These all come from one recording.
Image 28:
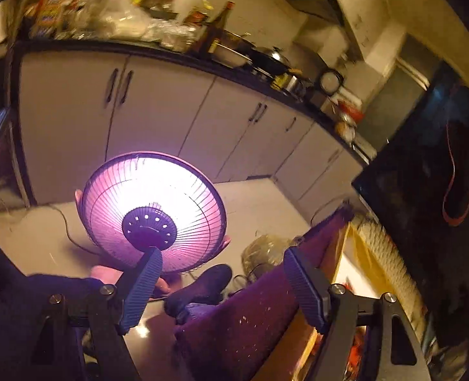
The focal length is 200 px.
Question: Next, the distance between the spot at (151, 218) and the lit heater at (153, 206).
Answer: 3.3 cm.

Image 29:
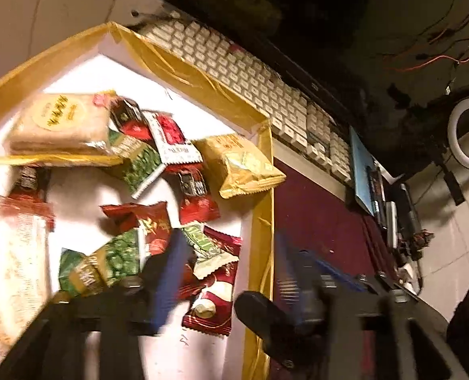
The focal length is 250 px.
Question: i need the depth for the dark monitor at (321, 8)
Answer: 29.2 cm.

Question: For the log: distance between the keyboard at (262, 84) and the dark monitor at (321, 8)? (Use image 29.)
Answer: 16.4 cm.

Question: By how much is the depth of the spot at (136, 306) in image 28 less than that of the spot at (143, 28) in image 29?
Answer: 20.2 cm.

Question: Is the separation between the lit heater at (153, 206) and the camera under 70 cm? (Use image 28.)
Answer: Yes.

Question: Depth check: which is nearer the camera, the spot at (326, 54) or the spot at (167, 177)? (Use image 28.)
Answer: The spot at (167, 177).

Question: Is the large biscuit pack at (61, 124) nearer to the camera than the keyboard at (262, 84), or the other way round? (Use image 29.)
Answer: The large biscuit pack.

